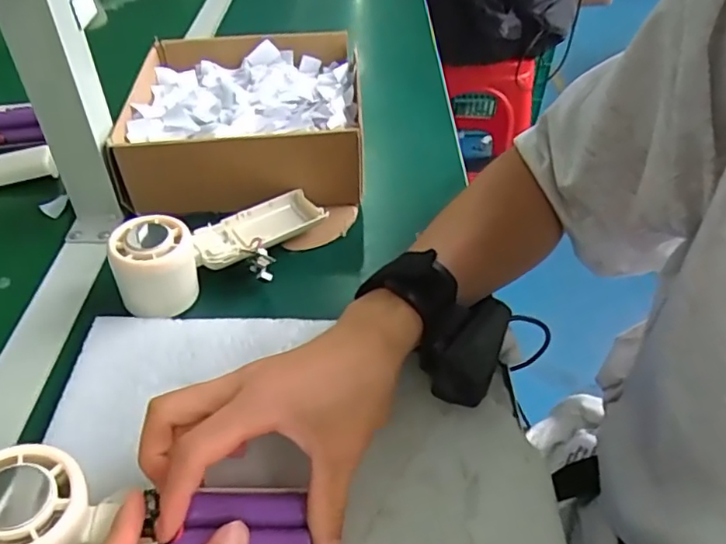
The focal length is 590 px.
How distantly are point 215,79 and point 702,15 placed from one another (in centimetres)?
41.6

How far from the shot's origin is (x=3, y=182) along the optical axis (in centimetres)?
52.5

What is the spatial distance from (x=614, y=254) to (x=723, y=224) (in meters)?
0.15

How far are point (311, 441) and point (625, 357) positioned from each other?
0.25 m

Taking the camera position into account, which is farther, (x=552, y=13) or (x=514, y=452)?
(x=552, y=13)

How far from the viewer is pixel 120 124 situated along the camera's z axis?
46.8 centimetres

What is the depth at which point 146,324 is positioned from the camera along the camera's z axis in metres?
0.39

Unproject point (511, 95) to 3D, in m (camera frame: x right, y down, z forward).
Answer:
(0.357, -0.430, 1.458)

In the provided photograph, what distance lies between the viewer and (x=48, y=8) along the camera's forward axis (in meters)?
0.38

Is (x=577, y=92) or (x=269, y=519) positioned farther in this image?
(x=577, y=92)

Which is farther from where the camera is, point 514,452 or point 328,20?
point 328,20

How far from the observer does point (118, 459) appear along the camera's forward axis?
0.32 m

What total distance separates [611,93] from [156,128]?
0.35m

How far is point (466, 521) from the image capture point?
299 mm

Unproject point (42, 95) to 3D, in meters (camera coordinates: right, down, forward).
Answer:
(-0.243, -0.134, 0.426)

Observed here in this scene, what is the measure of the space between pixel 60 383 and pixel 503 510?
0.27 meters

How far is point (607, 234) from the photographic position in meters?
0.41

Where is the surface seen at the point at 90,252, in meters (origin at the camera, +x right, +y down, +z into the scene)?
(-0.219, -0.016, 0.454)

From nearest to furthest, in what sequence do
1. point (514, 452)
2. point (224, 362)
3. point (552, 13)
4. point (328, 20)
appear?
1. point (514, 452)
2. point (224, 362)
3. point (328, 20)
4. point (552, 13)

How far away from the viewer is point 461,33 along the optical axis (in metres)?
1.34

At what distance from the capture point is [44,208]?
0.50m

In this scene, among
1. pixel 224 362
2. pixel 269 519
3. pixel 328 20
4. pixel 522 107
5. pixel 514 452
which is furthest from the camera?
pixel 522 107
